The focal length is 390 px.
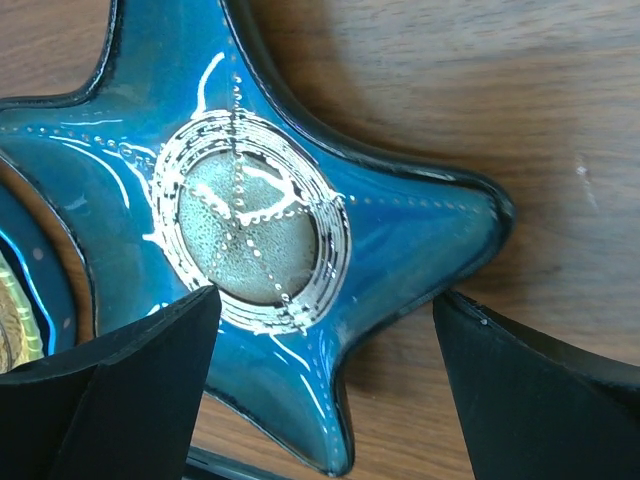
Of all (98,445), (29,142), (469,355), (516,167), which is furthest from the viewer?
(29,142)

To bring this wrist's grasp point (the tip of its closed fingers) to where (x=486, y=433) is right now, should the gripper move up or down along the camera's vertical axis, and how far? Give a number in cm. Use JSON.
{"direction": "down", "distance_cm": 3.0}

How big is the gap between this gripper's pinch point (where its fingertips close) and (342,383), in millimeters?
39

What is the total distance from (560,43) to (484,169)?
4.3 cm

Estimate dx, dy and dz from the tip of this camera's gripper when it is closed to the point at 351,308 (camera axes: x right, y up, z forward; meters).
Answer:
(0.011, -0.007, 0.011)

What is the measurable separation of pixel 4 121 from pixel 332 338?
16.7 cm

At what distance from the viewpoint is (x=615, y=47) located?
0.113m

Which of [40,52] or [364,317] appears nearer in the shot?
[364,317]

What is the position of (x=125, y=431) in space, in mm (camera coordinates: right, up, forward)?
(-43, -39, 82)

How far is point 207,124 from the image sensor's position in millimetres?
164

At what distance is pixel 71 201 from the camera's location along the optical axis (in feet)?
0.582

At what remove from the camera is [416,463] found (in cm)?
20.7

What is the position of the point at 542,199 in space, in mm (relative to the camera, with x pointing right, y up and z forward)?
(74, 16, 135)

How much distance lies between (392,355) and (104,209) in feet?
0.502

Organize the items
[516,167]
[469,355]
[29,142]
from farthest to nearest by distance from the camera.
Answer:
[29,142]
[516,167]
[469,355]

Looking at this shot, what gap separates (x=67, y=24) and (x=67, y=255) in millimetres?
138

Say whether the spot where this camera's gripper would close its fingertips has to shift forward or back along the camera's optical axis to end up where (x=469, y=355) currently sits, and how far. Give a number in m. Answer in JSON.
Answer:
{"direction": "back", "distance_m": 0.036}

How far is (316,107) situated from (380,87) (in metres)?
0.026

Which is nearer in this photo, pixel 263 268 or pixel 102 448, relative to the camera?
pixel 102 448

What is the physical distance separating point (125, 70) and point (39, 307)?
0.578 feet

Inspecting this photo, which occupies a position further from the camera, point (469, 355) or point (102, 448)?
point (469, 355)

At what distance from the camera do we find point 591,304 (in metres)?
0.142

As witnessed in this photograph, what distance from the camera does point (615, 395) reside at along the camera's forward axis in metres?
0.055

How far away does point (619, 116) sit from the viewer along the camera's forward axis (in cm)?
11.9

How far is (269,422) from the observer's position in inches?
7.13

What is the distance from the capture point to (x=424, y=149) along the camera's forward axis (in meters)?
0.144

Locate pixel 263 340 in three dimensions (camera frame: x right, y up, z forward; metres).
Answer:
(-0.032, -0.047, 0.197)
